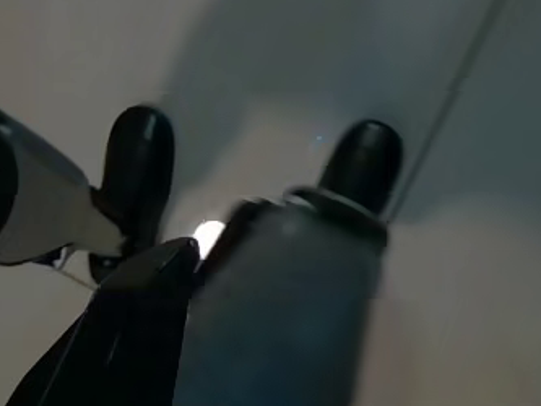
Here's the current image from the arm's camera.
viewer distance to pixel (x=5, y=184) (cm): 37.8
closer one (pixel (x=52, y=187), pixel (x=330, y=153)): pixel (x=52, y=187)
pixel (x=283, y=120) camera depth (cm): 62.2
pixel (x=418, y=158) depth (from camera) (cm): 60.1
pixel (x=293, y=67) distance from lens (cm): 61.2
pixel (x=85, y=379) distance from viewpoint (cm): 8.0
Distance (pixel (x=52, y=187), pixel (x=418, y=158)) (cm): 32.4
